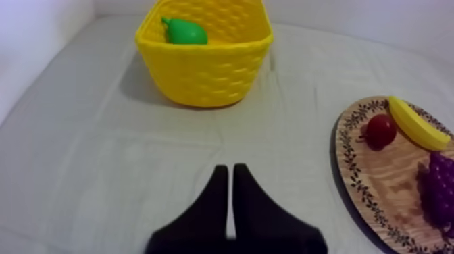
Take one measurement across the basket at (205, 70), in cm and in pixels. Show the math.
Actual size ≈ 17.2 cm
Opposite edges: (141, 54), (266, 54)
Size in pixels = 266 - 141 = 125 px
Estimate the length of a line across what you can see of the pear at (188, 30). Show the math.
Actual size ≈ 7.2 cm
Opposite edges: (165, 30), (205, 30)
Size in pixels = 205 - 165 = 40 px
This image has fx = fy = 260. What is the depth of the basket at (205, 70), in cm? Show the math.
Depth = focal length * actual size / size in pixels = 260 * 17.2 / 125 = 35.8 cm
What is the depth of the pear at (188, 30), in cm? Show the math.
Depth = focal length * actual size / size in pixels = 260 * 7.2 / 40 = 46.8 cm
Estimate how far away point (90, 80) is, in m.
0.447
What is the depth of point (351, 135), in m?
0.368
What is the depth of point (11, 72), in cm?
38.2
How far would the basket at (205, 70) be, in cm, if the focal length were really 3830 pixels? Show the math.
Depth = focal length * actual size / size in pixels = 3830 * 17.2 / 125 = 527.0 cm
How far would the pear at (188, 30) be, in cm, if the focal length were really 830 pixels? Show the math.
Depth = focal length * actual size / size in pixels = 830 * 7.2 / 40 = 149.4 cm
